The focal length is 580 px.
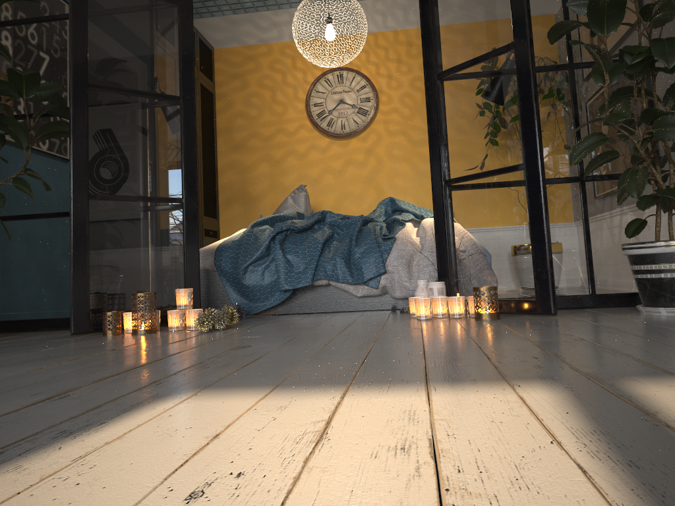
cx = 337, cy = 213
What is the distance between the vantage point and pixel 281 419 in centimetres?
94

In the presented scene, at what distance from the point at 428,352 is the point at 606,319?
40.7 inches

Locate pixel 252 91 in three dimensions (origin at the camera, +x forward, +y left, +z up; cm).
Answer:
(598, 87, 125)

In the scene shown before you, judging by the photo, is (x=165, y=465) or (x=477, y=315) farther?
(x=477, y=315)

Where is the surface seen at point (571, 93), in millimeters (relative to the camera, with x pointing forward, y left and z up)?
(2944, -1180, 606)

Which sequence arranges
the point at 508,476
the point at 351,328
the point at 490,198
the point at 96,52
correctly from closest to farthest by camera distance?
the point at 508,476 → the point at 351,328 → the point at 490,198 → the point at 96,52

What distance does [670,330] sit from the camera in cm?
182

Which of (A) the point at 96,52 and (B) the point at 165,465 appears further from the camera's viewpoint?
(A) the point at 96,52

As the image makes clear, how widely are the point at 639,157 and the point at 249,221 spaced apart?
392 cm

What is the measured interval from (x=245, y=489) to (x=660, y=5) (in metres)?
2.32

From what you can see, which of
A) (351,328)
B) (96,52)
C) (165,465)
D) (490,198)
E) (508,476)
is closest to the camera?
(508,476)

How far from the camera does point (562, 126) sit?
294 cm

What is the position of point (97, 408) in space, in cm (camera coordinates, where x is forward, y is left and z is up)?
(110, 45, -37)

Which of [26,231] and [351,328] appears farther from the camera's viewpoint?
[26,231]

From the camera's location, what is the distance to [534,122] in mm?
2522

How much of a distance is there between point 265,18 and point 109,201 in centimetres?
375

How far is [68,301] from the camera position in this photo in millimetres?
3196

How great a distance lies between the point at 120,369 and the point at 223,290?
2.03 metres

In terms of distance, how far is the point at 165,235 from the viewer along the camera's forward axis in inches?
119

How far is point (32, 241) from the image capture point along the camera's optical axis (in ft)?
10.7

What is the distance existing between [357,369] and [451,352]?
0.32 metres

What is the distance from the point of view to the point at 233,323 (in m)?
2.77

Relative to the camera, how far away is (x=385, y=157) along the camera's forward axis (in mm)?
5731
